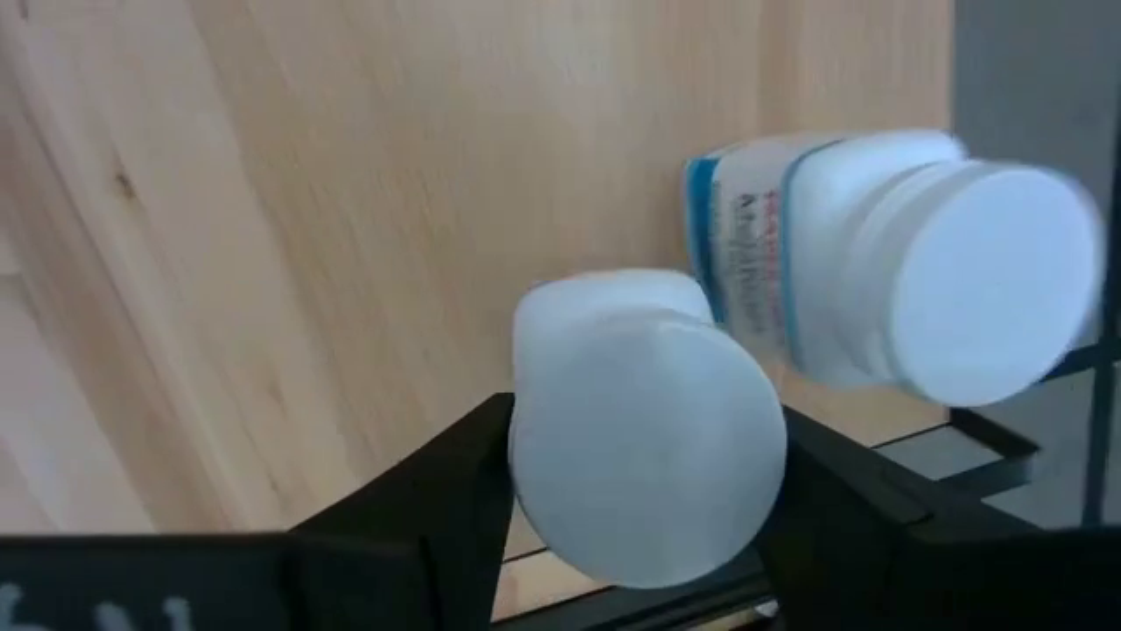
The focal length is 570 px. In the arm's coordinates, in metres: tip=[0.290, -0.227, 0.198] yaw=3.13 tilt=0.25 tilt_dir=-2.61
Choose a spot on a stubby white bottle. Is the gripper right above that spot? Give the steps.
Stubby white bottle: pixel (897, 256)
Spot straight below the gripper: (620, 416)
Offset right in the image ≈ 0.036 m
Offset up in the image ≈ 0.033 m
Image right, in the arm's axes = (cos(yaw), sin(yaw)) = (cos(3.13), sin(3.13)) = (-1.000, 0.012)
Image up, in the arm's axes = (-sin(yaw), cos(yaw)) = (-0.012, -1.000)
Move = offset right · image right + offset up · image up = 0.036 · (-1.000, 0.012) + 0.033 · (-0.012, -1.000) = (-0.036, -0.033) m
Target = tip + move = (0.290, -0.227) + (-0.036, -0.033) = (0.254, -0.260) m
Distance to move = √((-0.036)² + (-0.033)²) = 0.049 m
Lined up (within 0.02 m)? 0.049 ≥ 0.02, so no
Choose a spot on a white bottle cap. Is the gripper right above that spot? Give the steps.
White bottle cap: pixel (648, 430)
Spot straight below the gripper: (620, 416)
Offset right in the image ≈ -0.006 m, ignoring height (the point only appears right of the landing spot because of the viewpoint)
Offset up in the image ≈ 0.013 m, ignoring height (the point only appears below the landing spot because of the viewpoint)
Image right, in the arm's axes = (cos(yaw), sin(yaw)) = (cos(3.13), sin(3.13)) = (-1.000, 0.012)
Image up, in the arm's axes = (-sin(yaw), cos(yaw)) = (-0.012, -1.000)
Move = offset right · image right + offset up · image up = -0.006 · (-1.000, 0.012) + 0.013 · (-0.012, -1.000) = (0.006, -0.013) m
Target = tip + move = (0.290, -0.227) + (0.006, -0.013) = (0.296, -0.240) m
Distance to move = √(0.006² + (-0.013)²) = 0.014 m
Lined up (within 0.02 m)? 0.014 < 0.02, so yes
